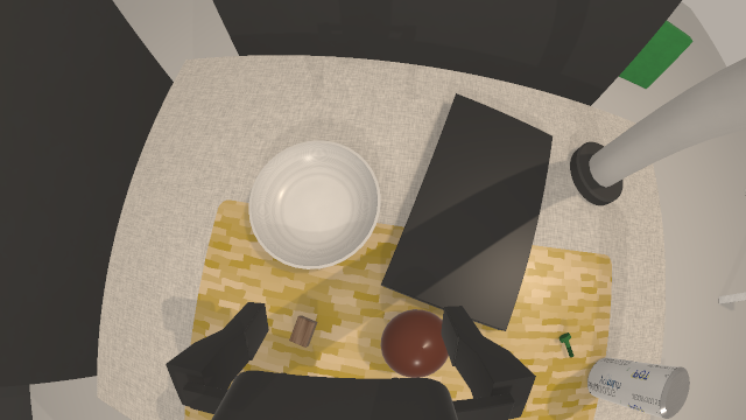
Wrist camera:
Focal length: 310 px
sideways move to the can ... 27.7 centimeters to the right.
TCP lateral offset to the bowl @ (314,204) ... 5.6 centimeters to the left.
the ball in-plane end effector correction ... 4.5 centimeters to the right; 6.7 centimeters down.
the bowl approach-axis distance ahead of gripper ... 19.4 centimeters.
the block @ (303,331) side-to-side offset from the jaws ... 5.9 centimeters to the left.
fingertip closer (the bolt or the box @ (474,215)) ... The box.
